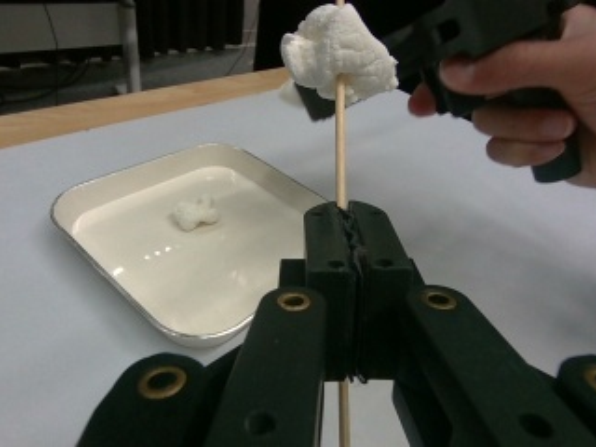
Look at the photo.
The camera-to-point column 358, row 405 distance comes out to 20 centimetres.
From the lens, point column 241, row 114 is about 43 centimetres away.
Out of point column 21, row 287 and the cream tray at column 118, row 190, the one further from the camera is the cream tray at column 118, row 190.
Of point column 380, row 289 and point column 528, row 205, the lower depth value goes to point column 380, row 289.
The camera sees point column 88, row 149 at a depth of 33 centimetres.
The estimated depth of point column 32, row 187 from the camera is 28 centimetres.
